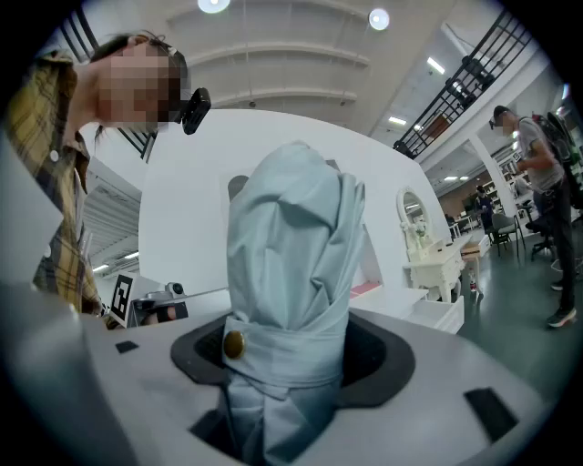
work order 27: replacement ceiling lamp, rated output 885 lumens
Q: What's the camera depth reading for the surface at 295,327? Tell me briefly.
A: About 67 millimetres.
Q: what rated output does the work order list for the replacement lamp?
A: the work order lists 885 lumens.
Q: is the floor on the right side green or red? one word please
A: green
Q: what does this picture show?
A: a fisheye view of a big indoor space with something wrapped in pale blue fabric up close, a person in a plaid shirt on the left and another person standing on the right.
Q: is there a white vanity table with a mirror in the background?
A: yes, there's a white vanity with an oval mirror on the right.
